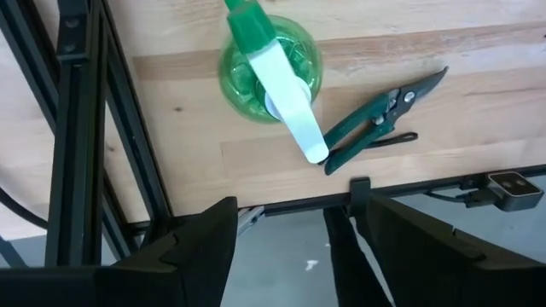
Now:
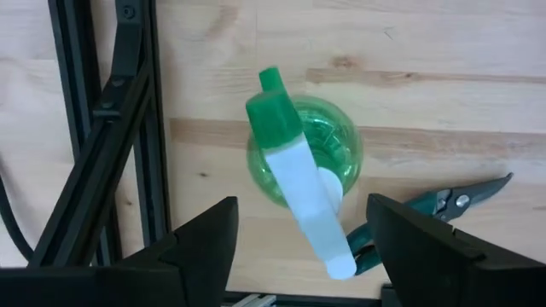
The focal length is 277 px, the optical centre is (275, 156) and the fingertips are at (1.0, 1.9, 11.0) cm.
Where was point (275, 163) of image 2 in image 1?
[258, 66]
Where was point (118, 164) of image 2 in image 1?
[99, 108]
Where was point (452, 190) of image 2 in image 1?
[400, 89]
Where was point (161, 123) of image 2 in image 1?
[125, 63]
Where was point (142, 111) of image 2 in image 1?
[105, 51]
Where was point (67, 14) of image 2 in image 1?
out of view
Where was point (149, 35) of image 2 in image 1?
out of view
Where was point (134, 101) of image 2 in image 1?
[95, 40]
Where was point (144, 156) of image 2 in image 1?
[116, 97]
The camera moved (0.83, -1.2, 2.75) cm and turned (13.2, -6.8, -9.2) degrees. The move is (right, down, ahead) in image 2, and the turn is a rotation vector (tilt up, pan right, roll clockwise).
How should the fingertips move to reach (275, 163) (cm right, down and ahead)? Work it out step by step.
In image 1: (258, 66)
Lens distortion: small
With the camera's turn undone = (258, 66) rotated by (-13.2, 6.8, 9.2) degrees = (300, 134)
Disparity in y = 134 - 163 = -29 px
Pixels from centre = 134 - 156 = -22 px
Depth = (focal length * move down - pixels from centre * move ahead) / disparity = (277 * (-1.2) - (-22) * 2.75) / (-29) = (-332.4 - (-60.5)) / (-29) = -271.9 / (-29) = 9.4 cm
Right of the camera = (x - centre x) * depth / focal length = (275 - 275) * 9.4 / 277 = 0.0 cm
Down from the camera = (y - centre y) * depth / focal length = (163 - 156) * 9.4 / 277 = 0.2 cm
From the fingertips = (right, down, depth) - fingertips = (0.0, 0.2, 9.4) - (1.0, 1.9, 11.0) = (-1.0, -1.7, -1.6) cm
If I closed now, would that point be between the fingertips? no
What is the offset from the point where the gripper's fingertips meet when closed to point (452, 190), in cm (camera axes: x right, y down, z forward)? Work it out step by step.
In image 1: (400, 89)
Lens distortion: small, but the point shifts too little to triangulate reliably
Estimated depth ~ 25.2 cm
Right of the camera ~ 16.3 cm
Down from the camera ~ 3.2 cm
From the fingertips = (right, down, depth) - fingertips = (16.3, 3.2, 25.2) - (1.0, 1.9, 11.0) = (15.3, 1.3, 14.2) cm
If I closed now, would that point be between the fingertips? no
